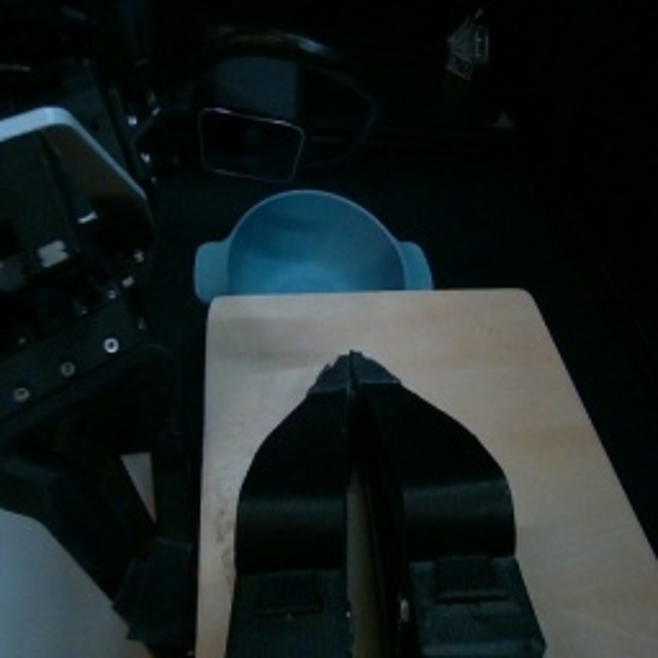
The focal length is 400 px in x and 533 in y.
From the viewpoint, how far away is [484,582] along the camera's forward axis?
0.070 m

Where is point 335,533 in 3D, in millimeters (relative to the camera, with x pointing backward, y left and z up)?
(-71, -1, -27)

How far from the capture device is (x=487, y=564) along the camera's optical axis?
71mm

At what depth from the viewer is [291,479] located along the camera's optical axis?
3.04 inches

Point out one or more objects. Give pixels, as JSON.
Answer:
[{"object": "blue-grey bowl", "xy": [309, 250]}]

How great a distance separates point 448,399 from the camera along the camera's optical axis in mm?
160

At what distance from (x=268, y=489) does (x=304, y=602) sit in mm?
16

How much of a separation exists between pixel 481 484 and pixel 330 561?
0.030 metres

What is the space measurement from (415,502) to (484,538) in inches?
0.51

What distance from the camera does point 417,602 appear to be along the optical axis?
0.069 m

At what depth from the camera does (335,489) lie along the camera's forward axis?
0.246ft

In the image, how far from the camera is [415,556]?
0.072 meters

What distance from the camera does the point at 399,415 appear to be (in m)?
0.098

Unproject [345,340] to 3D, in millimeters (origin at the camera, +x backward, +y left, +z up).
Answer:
(-168, -7, -4)
